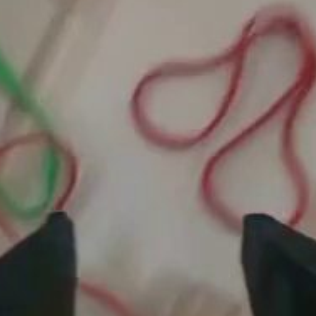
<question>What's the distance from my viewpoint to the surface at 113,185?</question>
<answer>16.9 cm.</answer>
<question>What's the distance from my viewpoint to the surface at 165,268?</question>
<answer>16.8 cm.</answer>
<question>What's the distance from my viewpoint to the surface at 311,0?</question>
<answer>20.2 cm.</answer>
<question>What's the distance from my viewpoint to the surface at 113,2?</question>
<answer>18.1 cm.</answer>
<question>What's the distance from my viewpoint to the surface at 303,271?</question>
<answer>8.2 cm.</answer>
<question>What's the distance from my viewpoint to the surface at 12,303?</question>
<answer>6.9 cm.</answer>
